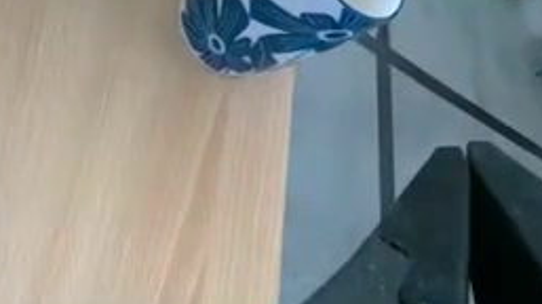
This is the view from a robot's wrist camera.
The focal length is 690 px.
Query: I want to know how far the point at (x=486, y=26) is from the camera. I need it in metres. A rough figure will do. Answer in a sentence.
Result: The depth of the point at (x=486, y=26) is 2.98 m.
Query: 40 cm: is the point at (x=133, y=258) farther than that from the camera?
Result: No.
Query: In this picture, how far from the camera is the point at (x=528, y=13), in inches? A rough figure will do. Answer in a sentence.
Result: Along the camera's viewing axis, the point at (x=528, y=13) is 132 in out.
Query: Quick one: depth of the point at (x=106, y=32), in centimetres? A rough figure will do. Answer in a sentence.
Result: Relative to the camera, the point at (x=106, y=32) sits at a depth of 36 cm.
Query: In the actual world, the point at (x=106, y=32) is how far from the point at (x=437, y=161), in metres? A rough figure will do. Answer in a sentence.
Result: The direct distance between the point at (x=106, y=32) and the point at (x=437, y=161) works out to 0.30 m.
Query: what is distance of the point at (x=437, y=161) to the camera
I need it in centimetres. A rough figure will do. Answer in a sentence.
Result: The point at (x=437, y=161) lies at roughly 9 cm from the camera.
